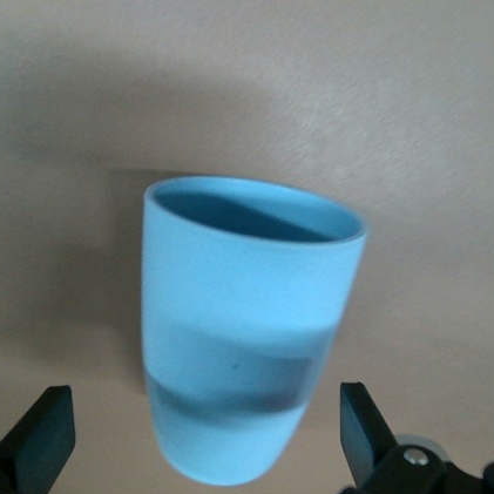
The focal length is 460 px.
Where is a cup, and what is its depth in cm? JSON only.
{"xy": [251, 261], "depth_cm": 13.5}
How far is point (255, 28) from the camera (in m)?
0.177
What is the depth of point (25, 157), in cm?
18.5
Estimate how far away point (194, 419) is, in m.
0.158
